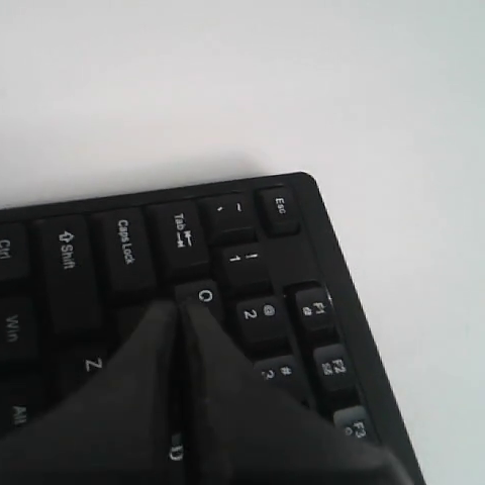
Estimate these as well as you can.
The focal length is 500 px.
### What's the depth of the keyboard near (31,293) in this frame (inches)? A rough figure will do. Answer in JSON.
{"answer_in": 6}

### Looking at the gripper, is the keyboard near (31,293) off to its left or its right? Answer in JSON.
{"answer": "left"}

